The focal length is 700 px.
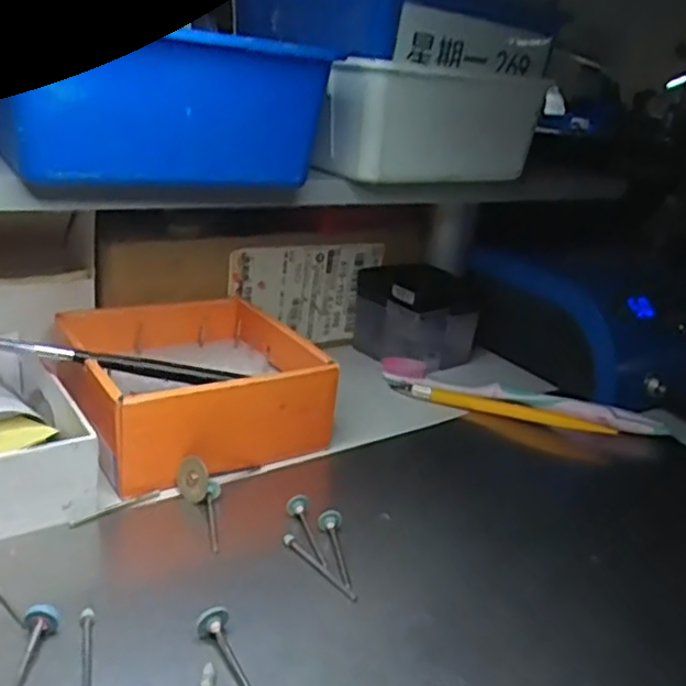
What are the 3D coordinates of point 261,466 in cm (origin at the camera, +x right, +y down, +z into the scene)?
(-4.3, 6.4, 36.2)

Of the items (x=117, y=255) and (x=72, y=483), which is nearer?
(x=72, y=483)

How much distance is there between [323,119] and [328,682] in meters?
0.29

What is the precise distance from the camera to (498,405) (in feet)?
1.47

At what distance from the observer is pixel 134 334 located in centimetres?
41.4

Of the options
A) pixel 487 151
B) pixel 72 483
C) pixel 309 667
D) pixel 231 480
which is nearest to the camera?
pixel 309 667

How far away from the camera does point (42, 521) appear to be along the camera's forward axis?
29.5 centimetres

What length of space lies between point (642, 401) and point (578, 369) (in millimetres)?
45

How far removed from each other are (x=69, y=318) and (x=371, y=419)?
18.7 centimetres

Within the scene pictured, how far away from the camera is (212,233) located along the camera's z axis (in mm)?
451

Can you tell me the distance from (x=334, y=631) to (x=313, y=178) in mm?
247

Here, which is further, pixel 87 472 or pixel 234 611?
pixel 87 472

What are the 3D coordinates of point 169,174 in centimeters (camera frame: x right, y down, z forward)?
(-7.7, -7.5, 31.0)

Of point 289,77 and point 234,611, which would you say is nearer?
point 234,611

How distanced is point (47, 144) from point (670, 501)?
1.306 ft

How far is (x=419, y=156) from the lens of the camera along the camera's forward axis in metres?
0.40

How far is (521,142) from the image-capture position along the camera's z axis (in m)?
0.44

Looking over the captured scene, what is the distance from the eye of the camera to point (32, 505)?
0.956 ft

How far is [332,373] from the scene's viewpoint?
0.36 m

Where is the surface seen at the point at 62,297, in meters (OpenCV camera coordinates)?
(-0.166, -0.027, 0.412)

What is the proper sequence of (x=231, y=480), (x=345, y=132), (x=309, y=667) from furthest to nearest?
(x=345, y=132) > (x=231, y=480) > (x=309, y=667)

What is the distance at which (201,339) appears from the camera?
43.8cm

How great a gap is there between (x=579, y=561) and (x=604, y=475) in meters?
0.06
